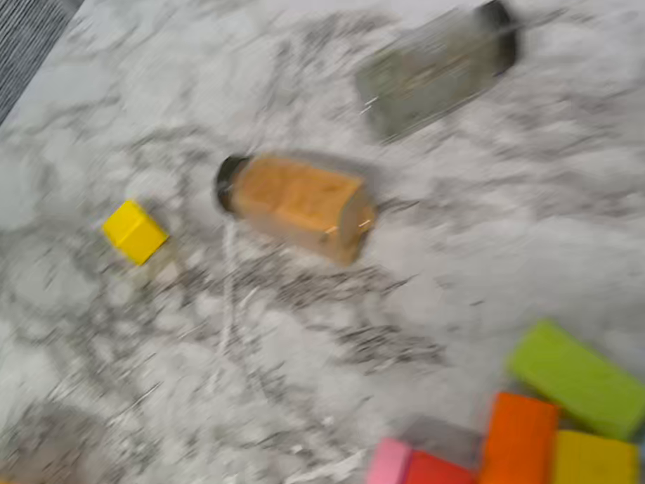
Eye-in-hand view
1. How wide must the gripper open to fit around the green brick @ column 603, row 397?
It's about 3.1cm across.
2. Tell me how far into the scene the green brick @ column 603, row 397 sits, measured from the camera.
It's roughly 22.6cm from the lens.
